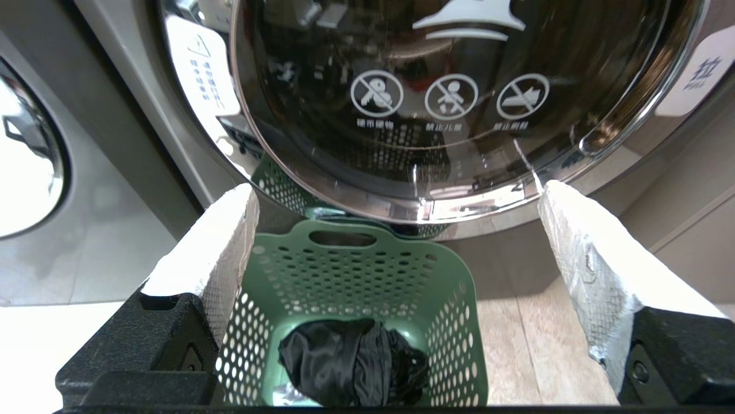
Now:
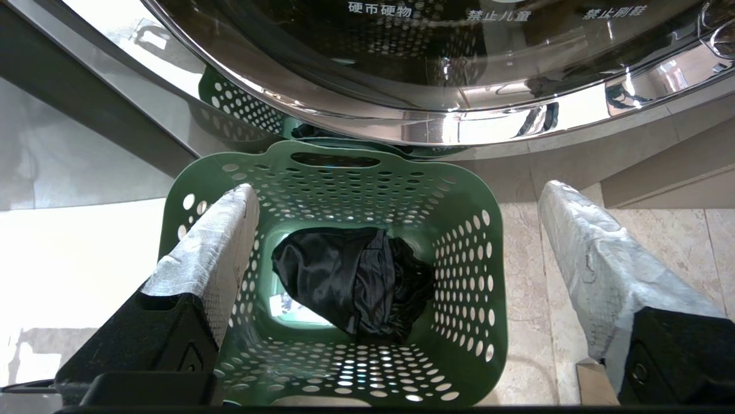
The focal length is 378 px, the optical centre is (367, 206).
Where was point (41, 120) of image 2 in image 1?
[128, 209]
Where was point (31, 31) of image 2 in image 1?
[152, 145]
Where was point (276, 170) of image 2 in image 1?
[294, 252]
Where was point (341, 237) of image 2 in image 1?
[343, 325]
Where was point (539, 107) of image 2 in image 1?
[486, 194]
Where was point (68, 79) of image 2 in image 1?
[159, 177]
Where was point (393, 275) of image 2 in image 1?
[389, 359]
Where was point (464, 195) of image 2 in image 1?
[446, 275]
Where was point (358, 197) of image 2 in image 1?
[359, 284]
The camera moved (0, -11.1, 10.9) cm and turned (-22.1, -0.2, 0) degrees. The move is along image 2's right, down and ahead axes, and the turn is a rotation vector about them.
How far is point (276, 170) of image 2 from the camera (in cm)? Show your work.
Same point in image 1: (294, 252)
Lens distortion: small
Without the rotation = (294, 252) rotated by (22.1, 0.2, 0) degrees = (293, 104)
Shift in y = 104 - 170 = -66 px
Pixels from centre = 104 - 206 = -102 px
Depth = (focal length * move down - pixels from centre * move ahead) / shift = (378 * (-11.1) - (-102) * 10.9) / (-66) = (-4195.8 - (-1111.8)) / (-66) = -3084 / (-66) = 46.7 cm
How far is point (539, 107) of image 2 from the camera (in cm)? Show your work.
Same point in image 1: (486, 194)
Lens distortion: small
Without the rotation = (486, 194) rotated by (22.1, 0.2, 0) degrees = (499, 38)
Shift in y = 38 - 107 = -69 px
Pixels from centre = 38 - 206 = -168 px
Depth = (focal length * move down - pixels from centre * move ahead) / shift = (378 * (-11.1) - (-168) * 10.9) / (-69) = (-4195.8 - (-1831.2)) / (-69) = -2364.6 / (-69) = 34.3 cm
